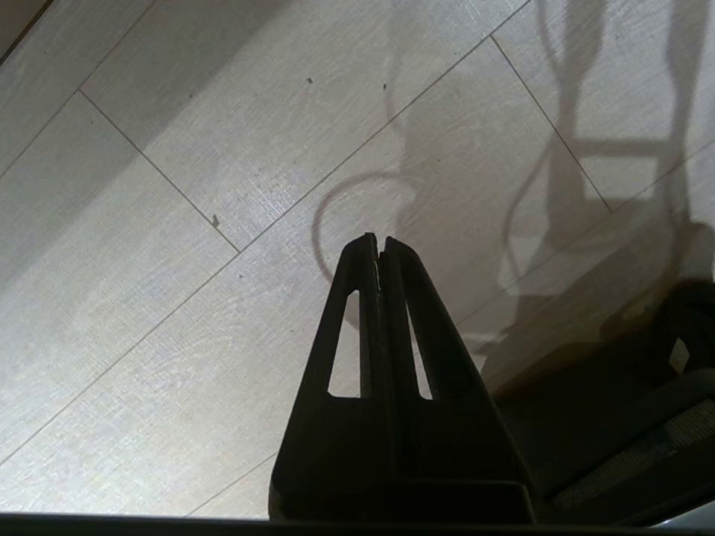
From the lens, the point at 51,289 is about 46.7 cm away.
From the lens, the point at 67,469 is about 54.9 cm away.
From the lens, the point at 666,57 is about 40.7 cm away.
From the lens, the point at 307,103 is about 41.1 cm away.
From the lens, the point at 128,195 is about 43.5 cm away.
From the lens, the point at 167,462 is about 54.8 cm away.
